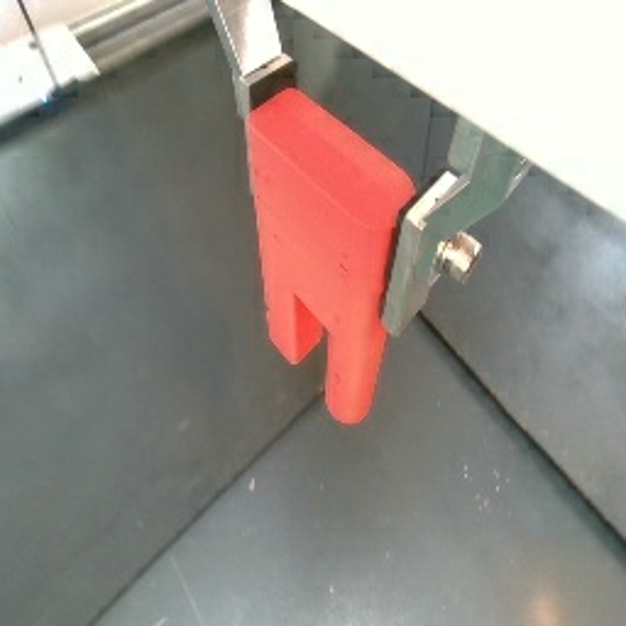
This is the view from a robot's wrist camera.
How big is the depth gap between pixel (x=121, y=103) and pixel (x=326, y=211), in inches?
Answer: 4.0
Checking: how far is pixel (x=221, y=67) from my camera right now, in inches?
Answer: 9.8
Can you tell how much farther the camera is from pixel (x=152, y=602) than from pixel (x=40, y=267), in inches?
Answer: 1.8
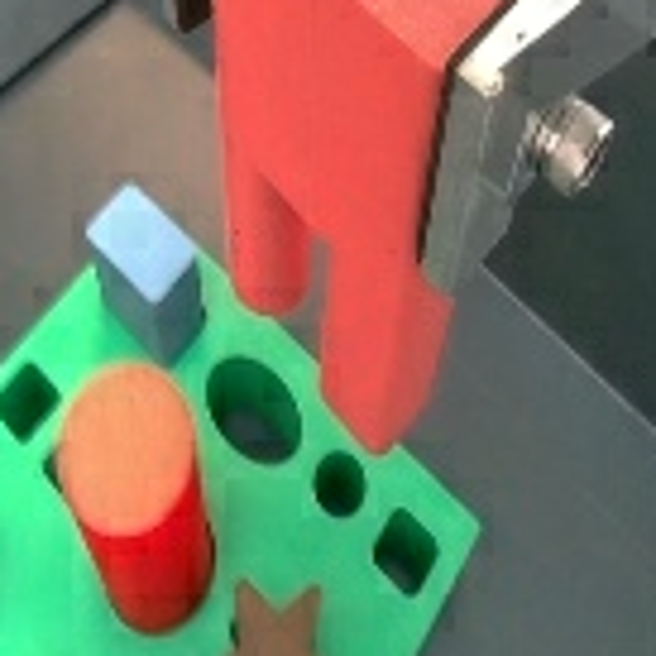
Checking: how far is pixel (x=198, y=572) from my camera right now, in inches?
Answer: 12.9
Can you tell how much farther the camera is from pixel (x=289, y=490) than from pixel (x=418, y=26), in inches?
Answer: 10.3
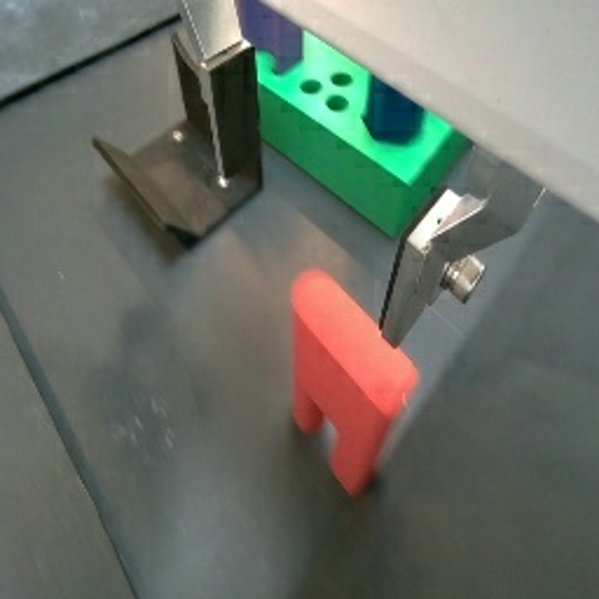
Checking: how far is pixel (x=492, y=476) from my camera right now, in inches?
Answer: 7.0
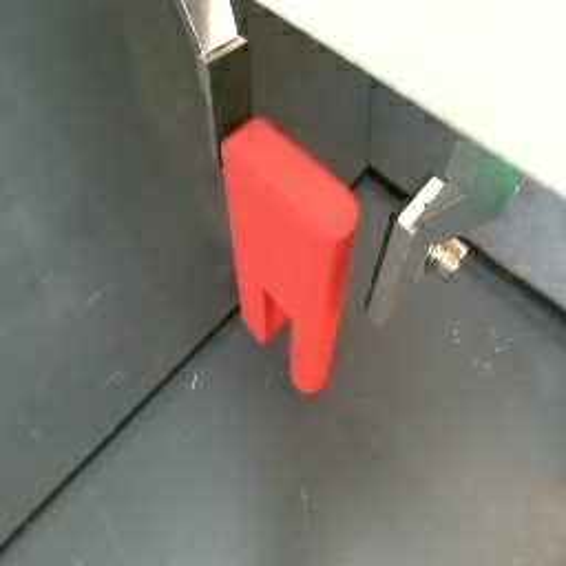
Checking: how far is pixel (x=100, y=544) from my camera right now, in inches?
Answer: 6.7
